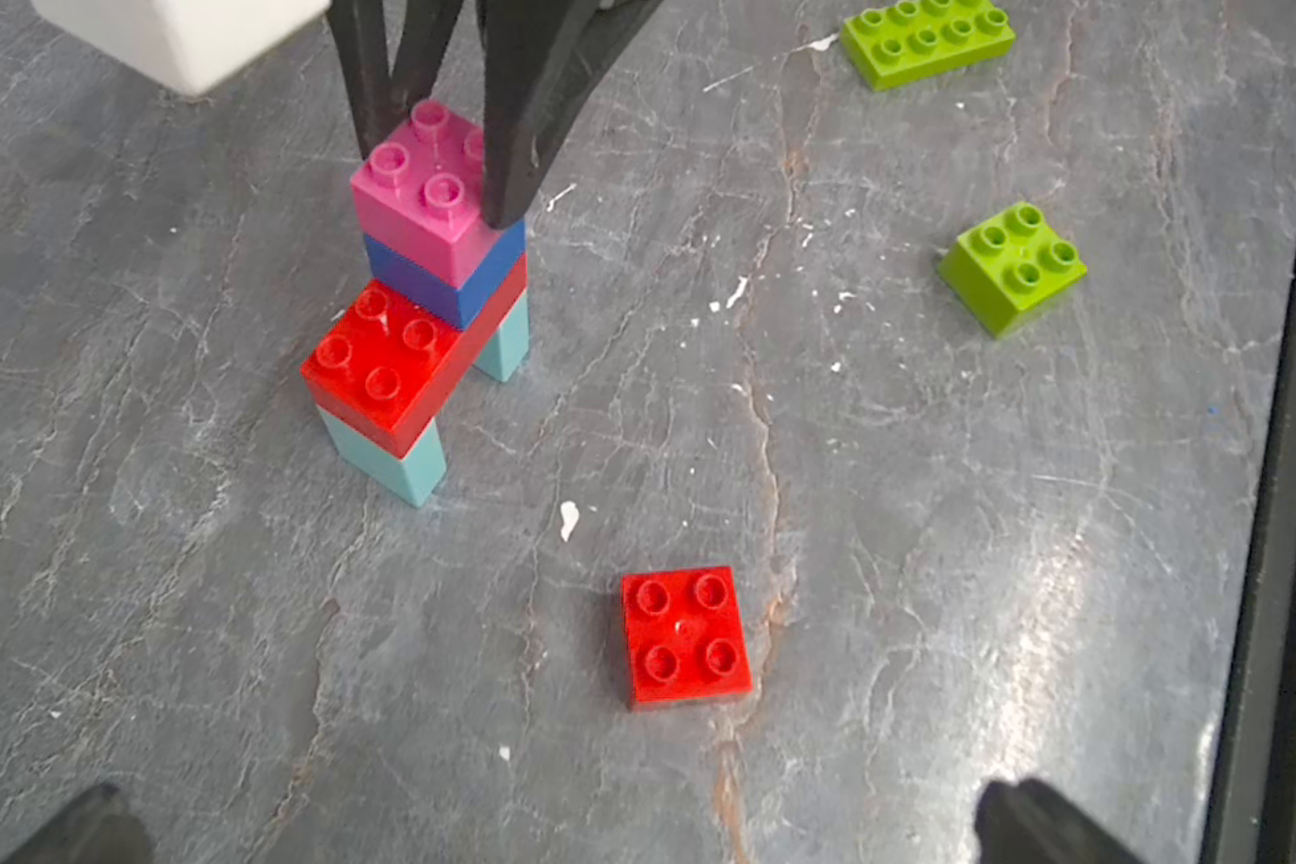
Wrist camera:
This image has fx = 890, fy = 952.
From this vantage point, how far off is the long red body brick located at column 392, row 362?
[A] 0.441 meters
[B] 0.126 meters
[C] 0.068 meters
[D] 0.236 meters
[D] 0.236 meters
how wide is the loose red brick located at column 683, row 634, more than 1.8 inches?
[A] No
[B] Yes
[A] No
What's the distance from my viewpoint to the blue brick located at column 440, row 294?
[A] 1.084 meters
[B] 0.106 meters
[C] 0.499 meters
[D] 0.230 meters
[D] 0.230 meters
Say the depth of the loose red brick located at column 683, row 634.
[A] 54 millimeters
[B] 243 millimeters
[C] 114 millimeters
[B] 243 millimeters
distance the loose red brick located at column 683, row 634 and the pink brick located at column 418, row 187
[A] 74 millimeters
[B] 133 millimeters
[B] 133 millimeters
